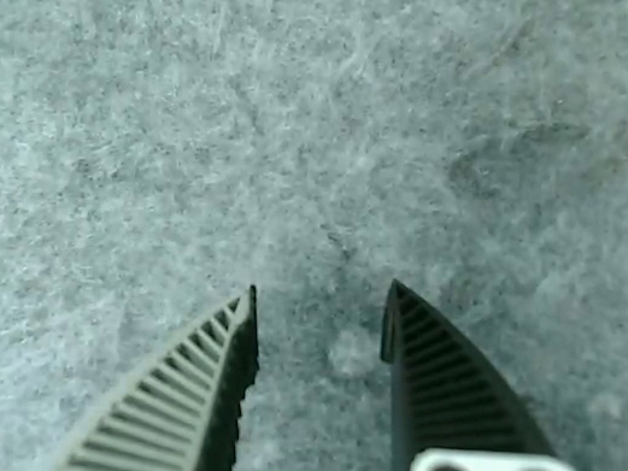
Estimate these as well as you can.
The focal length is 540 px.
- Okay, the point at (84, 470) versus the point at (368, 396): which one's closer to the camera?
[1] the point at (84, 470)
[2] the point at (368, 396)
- 1
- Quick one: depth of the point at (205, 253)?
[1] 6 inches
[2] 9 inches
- 1
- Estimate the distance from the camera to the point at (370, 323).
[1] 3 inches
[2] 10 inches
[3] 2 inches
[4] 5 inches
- 4
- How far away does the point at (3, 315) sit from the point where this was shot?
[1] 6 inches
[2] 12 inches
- 1
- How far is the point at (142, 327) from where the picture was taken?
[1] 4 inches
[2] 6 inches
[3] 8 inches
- 2
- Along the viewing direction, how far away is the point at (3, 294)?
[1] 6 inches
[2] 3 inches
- 1
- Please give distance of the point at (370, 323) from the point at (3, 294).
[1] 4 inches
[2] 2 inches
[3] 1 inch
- 1
